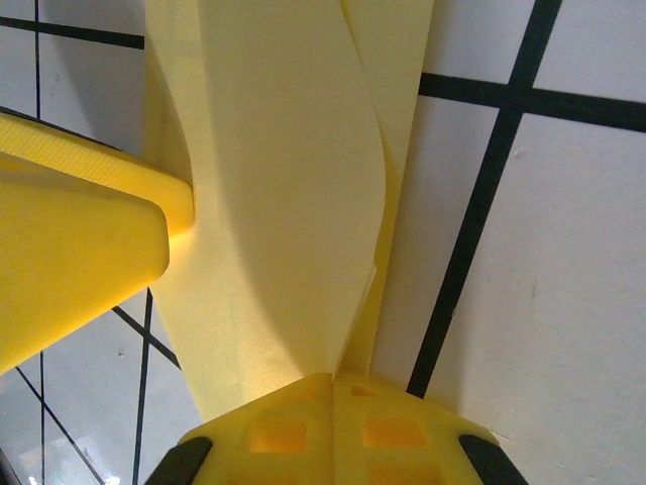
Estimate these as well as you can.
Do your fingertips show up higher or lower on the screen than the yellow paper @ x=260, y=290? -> lower
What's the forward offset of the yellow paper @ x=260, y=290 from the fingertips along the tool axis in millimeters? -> 22 mm
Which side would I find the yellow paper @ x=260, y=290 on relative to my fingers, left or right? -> left
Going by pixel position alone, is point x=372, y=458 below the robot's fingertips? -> yes
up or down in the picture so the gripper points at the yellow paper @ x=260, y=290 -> up
